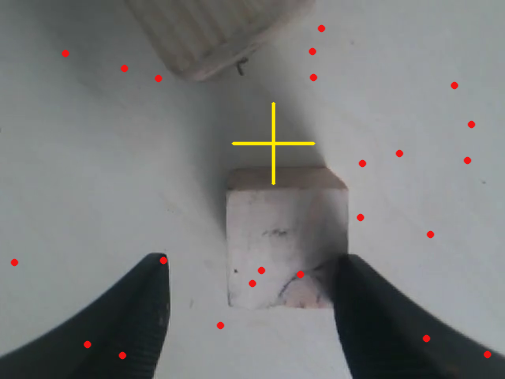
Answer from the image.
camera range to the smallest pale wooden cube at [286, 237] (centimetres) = 12
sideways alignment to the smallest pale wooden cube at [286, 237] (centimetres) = 1 to the right
